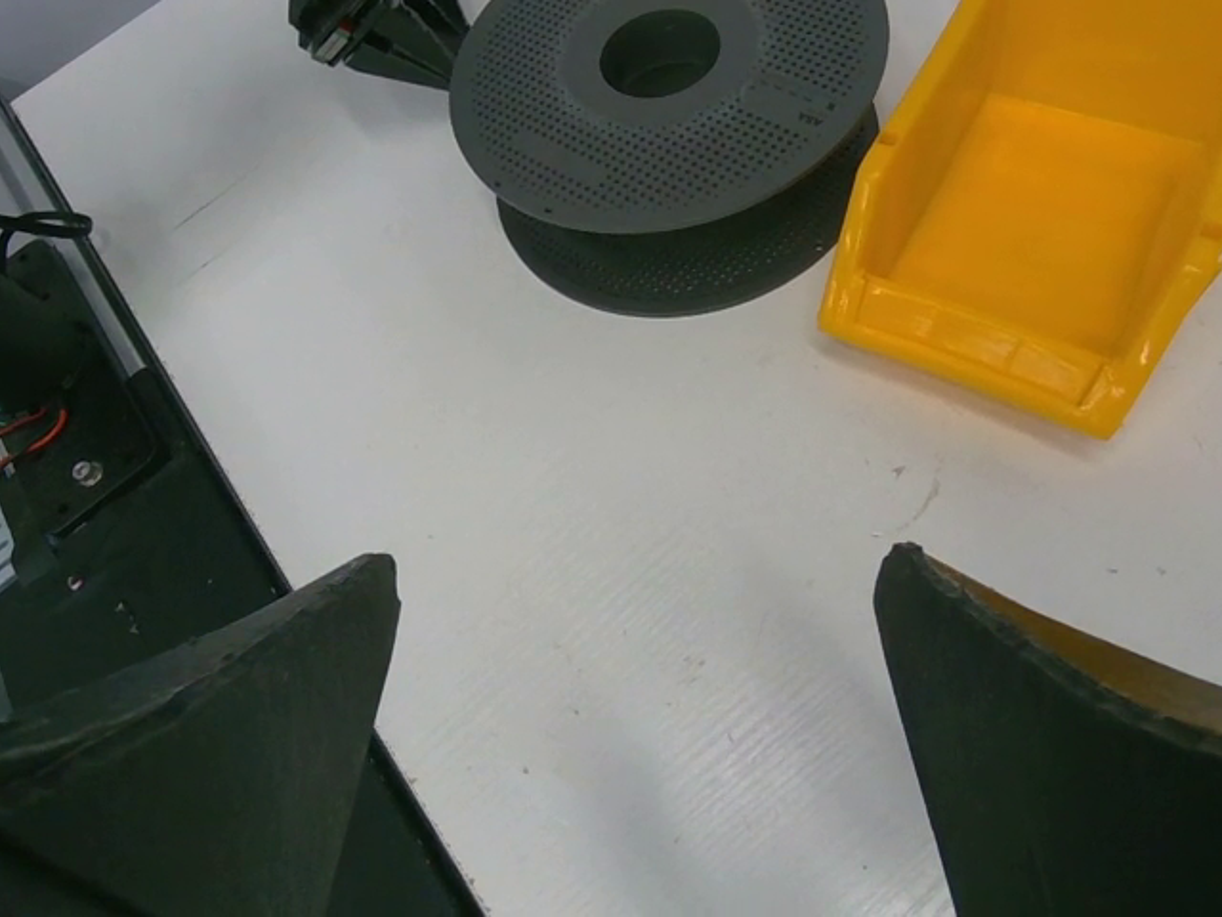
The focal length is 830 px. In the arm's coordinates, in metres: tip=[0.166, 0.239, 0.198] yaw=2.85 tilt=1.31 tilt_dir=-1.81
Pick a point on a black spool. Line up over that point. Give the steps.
Black spool: pixel (667, 119)
Spot straight below the gripper: (739, 710)
Offset right in the image ≈ -0.013 m
Offset up in the image ≈ 0.233 m
Image right, in the arm's axes = (cos(yaw), sin(yaw)) = (cos(2.85), sin(2.85)) = (-0.958, 0.287)
Image up, in the arm's axes = (-sin(yaw), cos(yaw)) = (-0.287, -0.958)
Move = offset right × image right + offset up × image up = -0.013 × (-0.958, 0.287) + 0.233 × (-0.287, -0.958) = (-0.054, -0.227) m
New position = tip + move = (0.166, 0.239) + (-0.054, -0.227) = (0.112, 0.012) m
Length of the move = √((-0.054)² + (-0.227)²) = 0.233 m
Lined up to begin with (within 0.02 m)? 0.233 ≥ 0.02, so no
